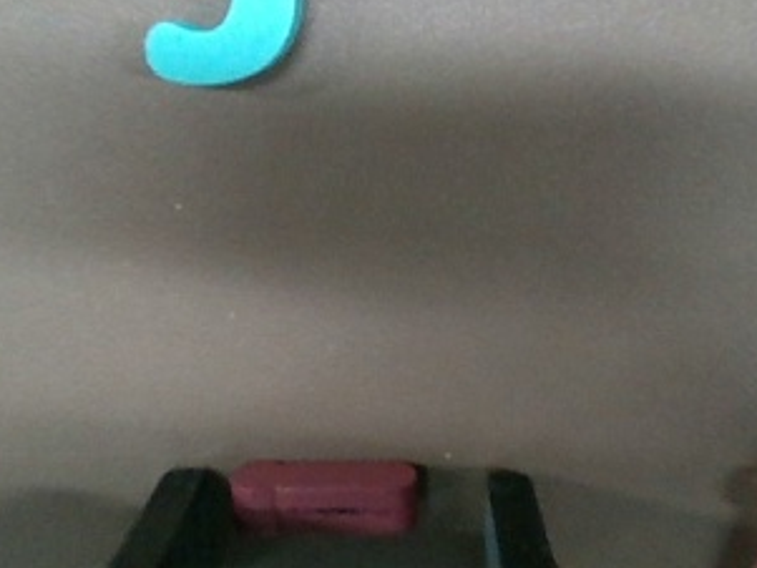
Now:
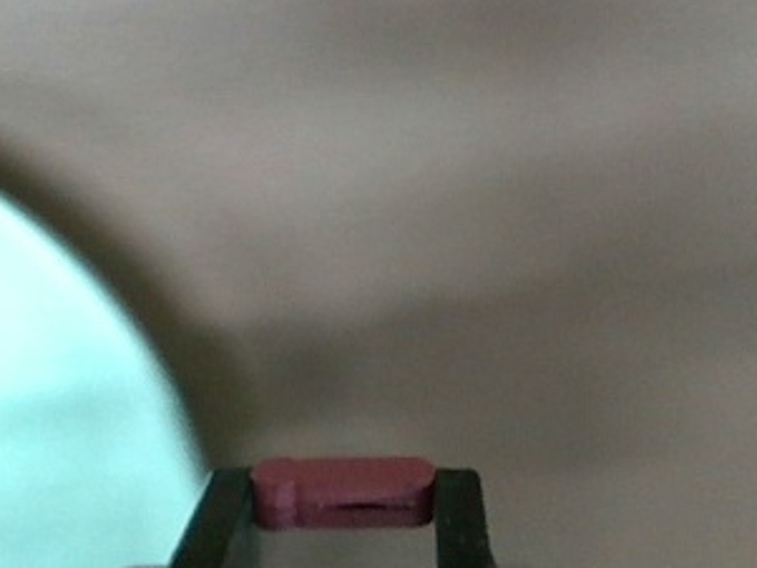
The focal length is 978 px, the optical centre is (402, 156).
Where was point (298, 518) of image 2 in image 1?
moved
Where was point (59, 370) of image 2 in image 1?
out of view
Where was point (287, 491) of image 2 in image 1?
moved
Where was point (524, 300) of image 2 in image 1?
out of view
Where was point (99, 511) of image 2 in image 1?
out of view
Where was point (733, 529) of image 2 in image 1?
out of view
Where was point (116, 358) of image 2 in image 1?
out of view
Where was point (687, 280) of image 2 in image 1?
out of view
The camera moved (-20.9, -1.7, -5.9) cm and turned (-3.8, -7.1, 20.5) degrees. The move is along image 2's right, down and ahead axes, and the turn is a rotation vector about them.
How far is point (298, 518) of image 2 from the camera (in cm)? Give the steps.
Match in image 1: it moved, so can't triangulate
Depth by eye ~ 14.9 cm
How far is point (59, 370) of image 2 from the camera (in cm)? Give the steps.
Match in image 1: out of view, so can't triangulate
Depth by eye ~ 22.2 cm
